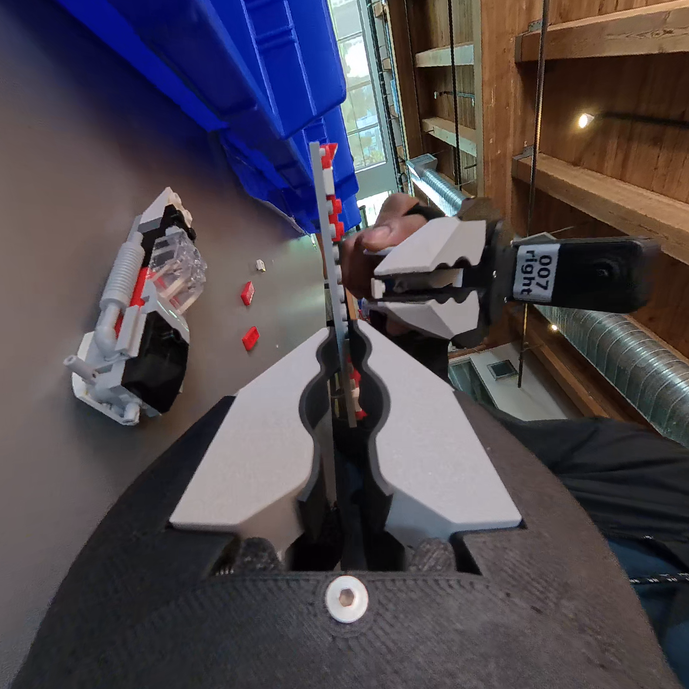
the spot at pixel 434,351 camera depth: 301 millimetres
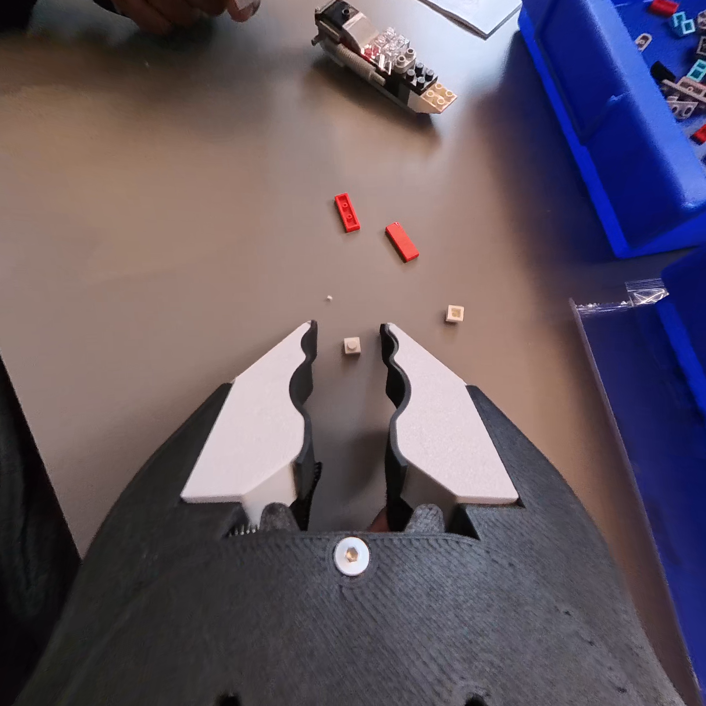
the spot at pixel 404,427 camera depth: 80 millimetres
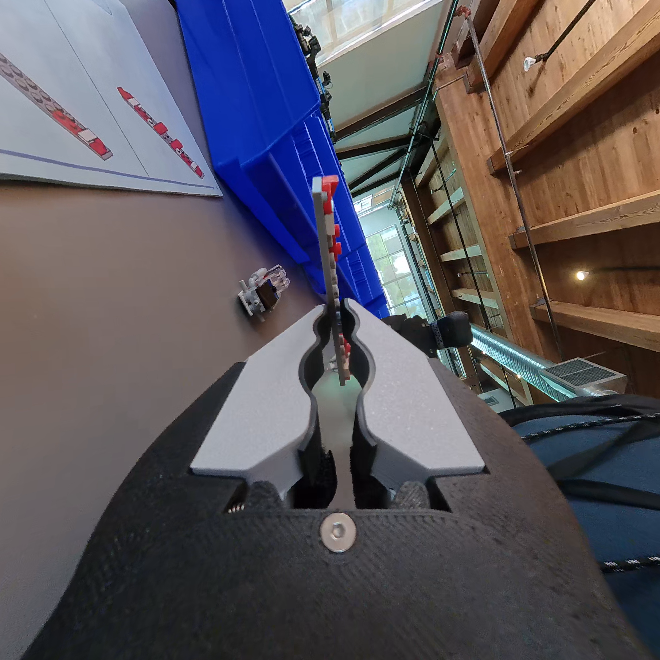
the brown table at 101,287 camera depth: 110 millimetres
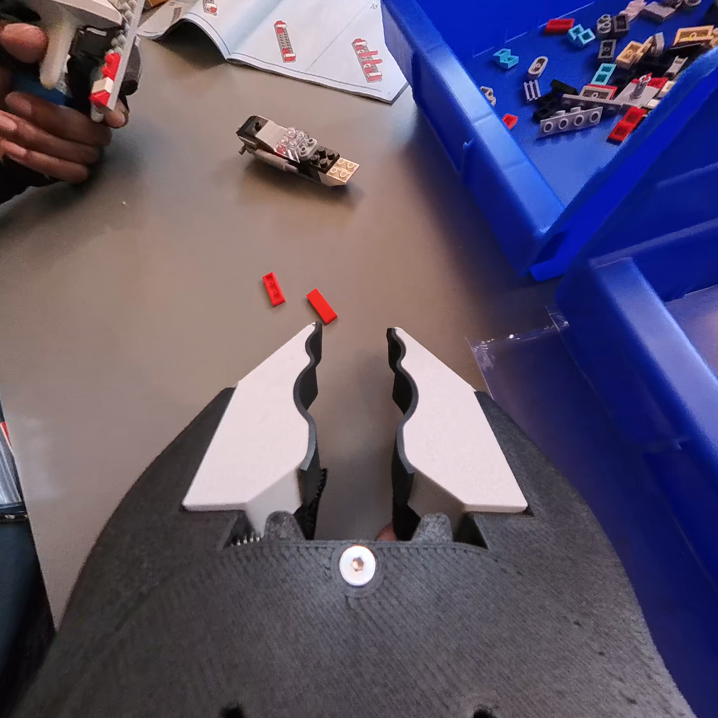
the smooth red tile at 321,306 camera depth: 179 millimetres
